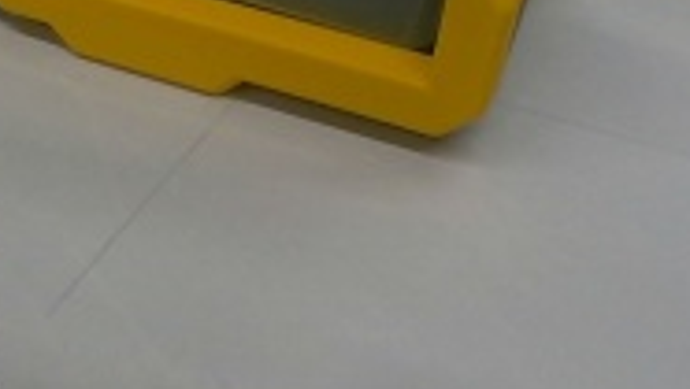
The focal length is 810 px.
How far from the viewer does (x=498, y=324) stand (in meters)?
0.186

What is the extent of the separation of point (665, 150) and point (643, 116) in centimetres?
1.6

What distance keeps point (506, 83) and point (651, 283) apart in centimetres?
8.9

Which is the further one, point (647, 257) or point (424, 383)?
point (647, 257)

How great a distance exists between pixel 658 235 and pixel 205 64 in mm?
133

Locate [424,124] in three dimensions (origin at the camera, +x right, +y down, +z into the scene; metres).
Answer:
(0.021, -0.019, 0.219)

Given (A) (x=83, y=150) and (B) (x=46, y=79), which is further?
(B) (x=46, y=79)

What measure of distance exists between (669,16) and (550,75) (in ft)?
0.253

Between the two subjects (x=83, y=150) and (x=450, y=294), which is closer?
(x=450, y=294)

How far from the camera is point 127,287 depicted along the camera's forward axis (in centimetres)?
18.1

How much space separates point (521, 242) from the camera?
208mm

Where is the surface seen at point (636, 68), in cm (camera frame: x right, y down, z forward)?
(10.0, -4.3, 28.3)

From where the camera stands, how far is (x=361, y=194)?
8.47 inches

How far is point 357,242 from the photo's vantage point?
0.201 metres

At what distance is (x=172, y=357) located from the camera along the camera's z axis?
0.551 feet

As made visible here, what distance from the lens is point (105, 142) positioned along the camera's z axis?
0.720 feet

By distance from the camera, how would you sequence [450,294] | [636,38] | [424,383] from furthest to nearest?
[636,38] > [450,294] > [424,383]

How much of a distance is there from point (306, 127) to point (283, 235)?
45mm

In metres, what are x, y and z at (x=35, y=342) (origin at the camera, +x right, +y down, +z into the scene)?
(-0.066, 0.031, 0.167)

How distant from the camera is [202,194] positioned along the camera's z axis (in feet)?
0.682

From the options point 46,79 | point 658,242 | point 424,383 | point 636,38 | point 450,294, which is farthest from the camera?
point 636,38

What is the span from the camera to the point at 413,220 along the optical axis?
20.9 cm

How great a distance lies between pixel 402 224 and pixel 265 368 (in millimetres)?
58
